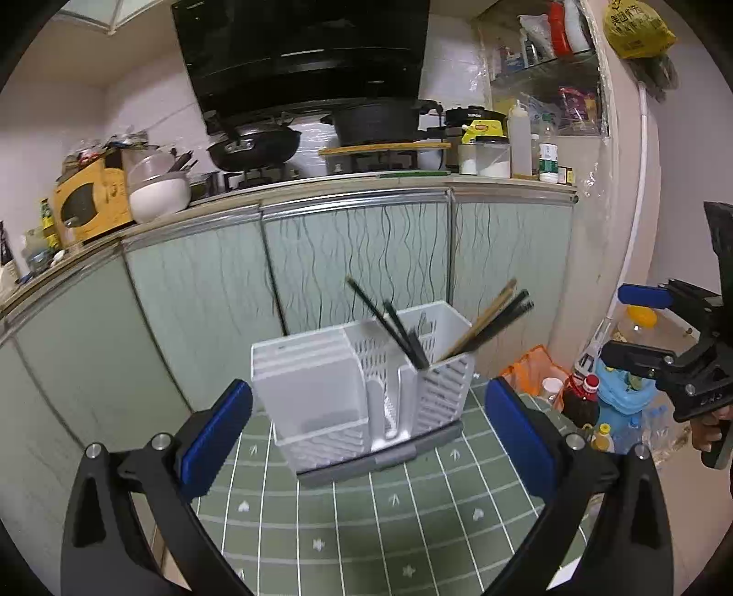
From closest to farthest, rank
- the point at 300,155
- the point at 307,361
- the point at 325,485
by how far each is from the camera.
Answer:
1. the point at 307,361
2. the point at 325,485
3. the point at 300,155

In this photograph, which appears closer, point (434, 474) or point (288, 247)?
point (434, 474)

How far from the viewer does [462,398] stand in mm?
333

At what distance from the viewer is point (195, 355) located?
0.74 metres

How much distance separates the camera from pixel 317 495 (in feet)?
0.98

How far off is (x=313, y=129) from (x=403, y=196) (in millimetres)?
682

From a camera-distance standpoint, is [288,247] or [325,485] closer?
[325,485]

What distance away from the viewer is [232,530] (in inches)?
9.45

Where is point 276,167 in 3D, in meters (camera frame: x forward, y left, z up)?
(0.830, 0.305, 0.463)

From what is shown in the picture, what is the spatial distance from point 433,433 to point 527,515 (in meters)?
0.18

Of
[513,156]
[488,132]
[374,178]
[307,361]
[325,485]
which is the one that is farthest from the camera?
[488,132]

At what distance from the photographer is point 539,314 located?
2.670 feet

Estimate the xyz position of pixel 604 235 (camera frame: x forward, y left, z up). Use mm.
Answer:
(566, -665, 196)

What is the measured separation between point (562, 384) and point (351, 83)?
4.216ft

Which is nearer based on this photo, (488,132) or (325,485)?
(325,485)

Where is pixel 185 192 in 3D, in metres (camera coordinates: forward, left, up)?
(0.605, 0.494, 0.307)

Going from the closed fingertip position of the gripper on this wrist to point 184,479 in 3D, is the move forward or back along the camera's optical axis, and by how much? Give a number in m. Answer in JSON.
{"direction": "back", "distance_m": 0.076}

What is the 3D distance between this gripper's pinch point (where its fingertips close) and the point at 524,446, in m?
0.08

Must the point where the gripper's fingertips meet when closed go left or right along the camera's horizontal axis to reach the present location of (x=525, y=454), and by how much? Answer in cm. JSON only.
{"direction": "right", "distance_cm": 5.1}

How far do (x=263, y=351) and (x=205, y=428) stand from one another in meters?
0.22

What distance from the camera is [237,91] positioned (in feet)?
2.54

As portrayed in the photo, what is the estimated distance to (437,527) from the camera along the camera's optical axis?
0.25 metres

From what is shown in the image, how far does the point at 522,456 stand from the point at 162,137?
152.7 cm

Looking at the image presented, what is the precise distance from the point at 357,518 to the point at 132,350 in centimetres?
74.7

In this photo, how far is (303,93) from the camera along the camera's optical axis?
861 millimetres

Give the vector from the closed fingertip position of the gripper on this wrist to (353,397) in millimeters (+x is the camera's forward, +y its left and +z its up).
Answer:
(155, 14, -62)

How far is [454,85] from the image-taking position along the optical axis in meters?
0.94
